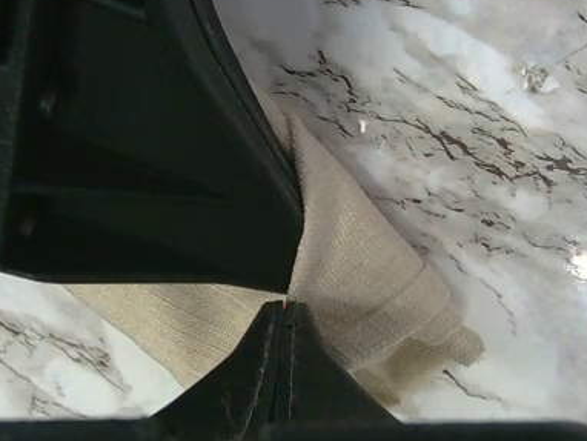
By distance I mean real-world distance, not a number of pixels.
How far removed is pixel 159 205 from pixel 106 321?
10.2cm

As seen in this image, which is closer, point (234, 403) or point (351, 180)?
point (234, 403)

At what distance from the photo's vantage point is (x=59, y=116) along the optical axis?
12.0 cm

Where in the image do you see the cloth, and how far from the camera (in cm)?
[358,254], 14.7 cm

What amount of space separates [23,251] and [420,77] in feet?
0.329

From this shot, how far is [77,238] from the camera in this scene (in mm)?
135

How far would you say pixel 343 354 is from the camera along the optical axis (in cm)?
15.1

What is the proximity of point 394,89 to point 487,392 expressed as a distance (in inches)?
3.67

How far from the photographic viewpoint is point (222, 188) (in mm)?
134

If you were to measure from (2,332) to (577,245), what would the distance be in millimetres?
213

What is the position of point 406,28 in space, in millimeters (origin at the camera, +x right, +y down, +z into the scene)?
(28, -47, 147)

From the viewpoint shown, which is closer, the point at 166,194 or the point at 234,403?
the point at 234,403

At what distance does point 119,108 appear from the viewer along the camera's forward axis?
0.120 metres

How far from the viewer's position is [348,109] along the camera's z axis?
16.0cm

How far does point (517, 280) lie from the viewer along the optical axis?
6.33 inches

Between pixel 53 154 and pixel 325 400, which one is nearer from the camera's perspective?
pixel 325 400

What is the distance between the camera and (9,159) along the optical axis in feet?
0.359

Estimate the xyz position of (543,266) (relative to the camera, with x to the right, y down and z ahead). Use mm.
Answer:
(66, 12, 157)
